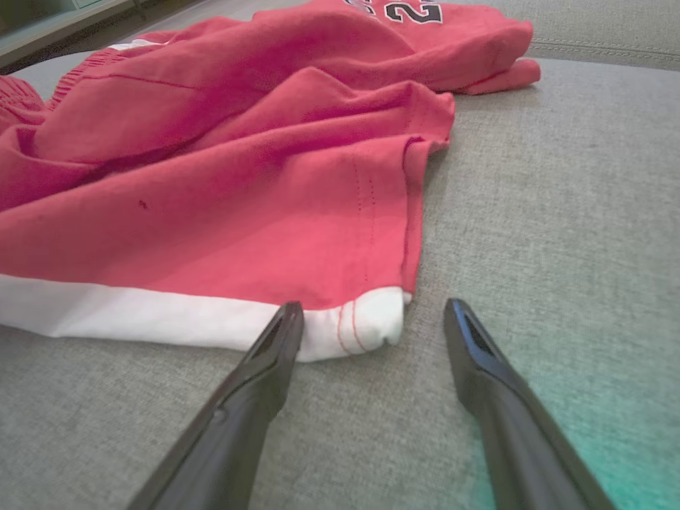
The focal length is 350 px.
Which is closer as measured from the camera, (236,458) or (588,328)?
(236,458)

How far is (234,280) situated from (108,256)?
0.158ft

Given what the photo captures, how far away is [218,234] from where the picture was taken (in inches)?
5.28

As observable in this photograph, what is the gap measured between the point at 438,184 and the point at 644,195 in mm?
75

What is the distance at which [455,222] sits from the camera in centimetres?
12.2

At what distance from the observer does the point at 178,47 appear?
0.491ft

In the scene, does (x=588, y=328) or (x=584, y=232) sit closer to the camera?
(x=588, y=328)

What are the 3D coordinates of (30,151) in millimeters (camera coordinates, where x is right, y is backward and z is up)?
(-118, -142, 39)

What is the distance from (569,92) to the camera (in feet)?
0.597

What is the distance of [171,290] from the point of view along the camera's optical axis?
0.121 m

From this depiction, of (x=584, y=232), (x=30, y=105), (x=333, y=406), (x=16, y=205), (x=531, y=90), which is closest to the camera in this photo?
(x=333, y=406)

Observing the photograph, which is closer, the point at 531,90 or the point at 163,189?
the point at 163,189

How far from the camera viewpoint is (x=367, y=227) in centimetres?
12.1

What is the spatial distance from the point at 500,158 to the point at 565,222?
0.042 metres

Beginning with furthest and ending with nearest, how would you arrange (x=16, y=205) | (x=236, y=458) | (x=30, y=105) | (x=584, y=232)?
(x=30, y=105)
(x=16, y=205)
(x=584, y=232)
(x=236, y=458)

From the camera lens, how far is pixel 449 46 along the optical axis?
17.2 cm

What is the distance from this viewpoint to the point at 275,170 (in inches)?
5.46

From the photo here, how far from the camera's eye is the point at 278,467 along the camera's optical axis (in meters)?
0.082

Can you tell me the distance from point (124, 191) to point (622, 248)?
16.6 cm

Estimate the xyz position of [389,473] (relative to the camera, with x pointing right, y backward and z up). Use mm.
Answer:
(11, -76, -51)

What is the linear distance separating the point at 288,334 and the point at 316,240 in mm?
41

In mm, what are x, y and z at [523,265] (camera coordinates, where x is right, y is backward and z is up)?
(58, -106, -3)

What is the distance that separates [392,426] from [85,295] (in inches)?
4.41
